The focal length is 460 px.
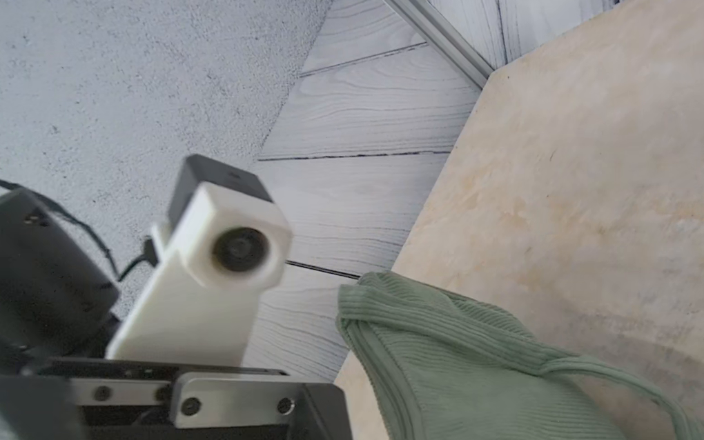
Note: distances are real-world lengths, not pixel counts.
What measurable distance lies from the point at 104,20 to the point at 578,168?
0.571m

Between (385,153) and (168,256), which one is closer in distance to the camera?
(168,256)

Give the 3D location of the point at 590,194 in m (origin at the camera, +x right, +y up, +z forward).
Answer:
(0.196, 0.022, 0.361)

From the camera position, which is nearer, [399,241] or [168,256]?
[168,256]

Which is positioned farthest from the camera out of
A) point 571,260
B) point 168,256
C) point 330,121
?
point 330,121

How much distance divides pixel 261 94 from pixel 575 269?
520mm

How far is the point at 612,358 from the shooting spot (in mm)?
254

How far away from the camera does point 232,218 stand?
0.174 metres

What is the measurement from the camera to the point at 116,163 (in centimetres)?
68.6

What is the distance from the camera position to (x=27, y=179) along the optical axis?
66.1 cm

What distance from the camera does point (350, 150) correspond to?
0.740 meters

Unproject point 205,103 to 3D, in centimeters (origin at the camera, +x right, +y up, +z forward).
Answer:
(-17.6, 13.0, 70.6)

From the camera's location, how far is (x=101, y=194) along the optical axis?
68.0 cm

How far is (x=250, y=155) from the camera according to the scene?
0.720 m

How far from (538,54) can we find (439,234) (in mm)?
250

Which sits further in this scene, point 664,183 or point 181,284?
point 664,183

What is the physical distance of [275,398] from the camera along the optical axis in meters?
0.200

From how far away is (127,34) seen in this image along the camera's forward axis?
0.686m

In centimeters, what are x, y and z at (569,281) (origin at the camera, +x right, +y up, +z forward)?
(16.5, -4.2, 32.8)

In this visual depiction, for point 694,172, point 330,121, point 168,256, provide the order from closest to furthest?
point 168,256 < point 694,172 < point 330,121

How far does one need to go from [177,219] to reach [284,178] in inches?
21.17

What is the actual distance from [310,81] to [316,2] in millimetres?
96

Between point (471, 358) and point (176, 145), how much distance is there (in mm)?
579
